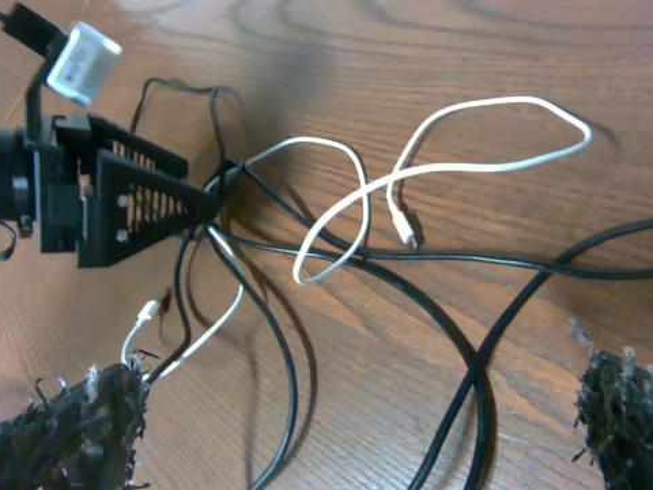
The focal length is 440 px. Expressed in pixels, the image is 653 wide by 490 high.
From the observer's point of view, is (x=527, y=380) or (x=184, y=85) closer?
(x=527, y=380)

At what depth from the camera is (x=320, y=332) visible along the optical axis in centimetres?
26.5

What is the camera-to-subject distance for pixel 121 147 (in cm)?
34.6

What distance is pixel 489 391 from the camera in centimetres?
20.1

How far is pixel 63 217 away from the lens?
256mm

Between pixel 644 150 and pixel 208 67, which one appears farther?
pixel 208 67

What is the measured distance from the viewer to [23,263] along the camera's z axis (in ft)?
1.760

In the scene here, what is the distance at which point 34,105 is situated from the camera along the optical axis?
25.9 cm

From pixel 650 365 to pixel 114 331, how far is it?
376 millimetres

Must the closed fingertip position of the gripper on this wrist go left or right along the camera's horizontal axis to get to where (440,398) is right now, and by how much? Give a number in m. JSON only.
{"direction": "right", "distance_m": 0.051}

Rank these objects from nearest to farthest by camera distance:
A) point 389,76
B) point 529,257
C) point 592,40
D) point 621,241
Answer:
1. point 621,241
2. point 529,257
3. point 592,40
4. point 389,76

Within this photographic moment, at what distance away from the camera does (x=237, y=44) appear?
46.0 cm

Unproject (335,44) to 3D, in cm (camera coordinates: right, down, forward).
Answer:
(0.8, -16.8, 36.8)

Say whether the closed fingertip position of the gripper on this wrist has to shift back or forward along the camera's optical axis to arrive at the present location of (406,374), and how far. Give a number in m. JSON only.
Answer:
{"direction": "forward", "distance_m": 0.131}

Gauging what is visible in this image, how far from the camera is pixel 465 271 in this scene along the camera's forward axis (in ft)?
0.752

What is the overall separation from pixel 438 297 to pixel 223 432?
0.159 meters

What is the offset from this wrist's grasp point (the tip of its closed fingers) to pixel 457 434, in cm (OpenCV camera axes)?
(5.6, 5.4, 10.7)

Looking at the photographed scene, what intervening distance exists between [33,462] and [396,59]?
31.9 centimetres

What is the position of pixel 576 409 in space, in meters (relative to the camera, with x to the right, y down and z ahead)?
(0.105, 0.069, 0.179)

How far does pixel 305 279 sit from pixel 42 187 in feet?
0.515

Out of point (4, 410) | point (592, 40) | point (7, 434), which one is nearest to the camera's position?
point (7, 434)

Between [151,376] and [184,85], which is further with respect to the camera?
[184,85]

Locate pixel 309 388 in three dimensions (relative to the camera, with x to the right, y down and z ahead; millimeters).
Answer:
(-9, 83, 255)

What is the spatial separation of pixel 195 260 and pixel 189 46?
0.970 feet

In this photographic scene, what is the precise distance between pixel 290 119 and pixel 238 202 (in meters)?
0.080

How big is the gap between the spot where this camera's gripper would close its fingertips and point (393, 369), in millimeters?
143

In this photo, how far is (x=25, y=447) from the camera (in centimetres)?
6.5
